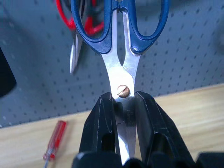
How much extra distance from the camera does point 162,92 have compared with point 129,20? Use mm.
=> 261 millimetres
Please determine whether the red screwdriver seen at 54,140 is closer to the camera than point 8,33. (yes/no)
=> No
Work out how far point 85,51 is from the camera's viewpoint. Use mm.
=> 257 millimetres
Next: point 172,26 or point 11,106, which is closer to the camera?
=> Point 172,26
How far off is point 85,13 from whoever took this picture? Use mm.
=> 206 millimetres
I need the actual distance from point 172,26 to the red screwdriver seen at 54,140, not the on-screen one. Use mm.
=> 327 millimetres
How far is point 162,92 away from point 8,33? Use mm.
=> 350 millimetres
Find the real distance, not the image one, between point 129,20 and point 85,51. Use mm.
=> 168 millimetres
